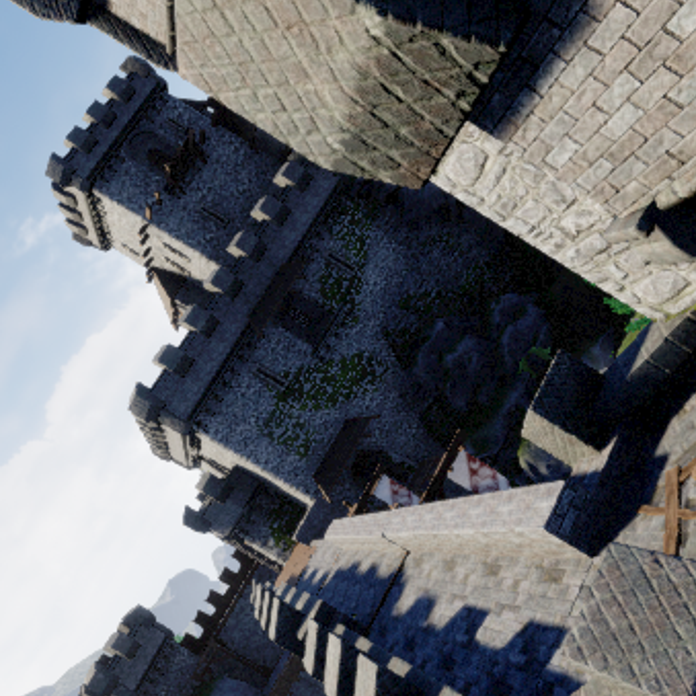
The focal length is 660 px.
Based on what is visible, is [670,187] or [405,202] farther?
[405,202]

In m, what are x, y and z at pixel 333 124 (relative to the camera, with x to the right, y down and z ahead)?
(-0.11, -1.33, 4.20)

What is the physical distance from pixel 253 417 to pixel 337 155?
122ft

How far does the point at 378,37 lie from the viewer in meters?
3.52

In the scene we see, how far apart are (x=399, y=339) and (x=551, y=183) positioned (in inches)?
1333

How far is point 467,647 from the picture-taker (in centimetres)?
1306

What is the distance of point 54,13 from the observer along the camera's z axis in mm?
11208

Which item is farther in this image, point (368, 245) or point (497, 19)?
point (368, 245)

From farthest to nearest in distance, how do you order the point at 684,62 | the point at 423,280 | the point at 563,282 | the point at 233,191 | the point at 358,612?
the point at 233,191 → the point at 423,280 → the point at 563,282 → the point at 358,612 → the point at 684,62

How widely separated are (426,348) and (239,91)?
125ft

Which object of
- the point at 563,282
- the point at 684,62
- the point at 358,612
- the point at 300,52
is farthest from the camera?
the point at 563,282

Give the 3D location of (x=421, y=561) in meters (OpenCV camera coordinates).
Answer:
(2.10, 6.27, 18.70)

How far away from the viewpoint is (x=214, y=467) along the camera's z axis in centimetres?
5028

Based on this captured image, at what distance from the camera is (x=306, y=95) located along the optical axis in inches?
161

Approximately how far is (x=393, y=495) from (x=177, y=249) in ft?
93.9

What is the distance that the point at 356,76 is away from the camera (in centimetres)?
379

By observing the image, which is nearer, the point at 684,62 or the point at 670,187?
the point at 684,62

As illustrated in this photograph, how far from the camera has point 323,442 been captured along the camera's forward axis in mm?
41136

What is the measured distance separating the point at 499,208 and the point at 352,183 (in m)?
36.2

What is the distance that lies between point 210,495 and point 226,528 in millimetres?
3292

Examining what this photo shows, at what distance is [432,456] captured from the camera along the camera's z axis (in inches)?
1666

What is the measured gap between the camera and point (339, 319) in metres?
43.3

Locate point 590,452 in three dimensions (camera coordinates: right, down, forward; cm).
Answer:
(432, 195, 1203)
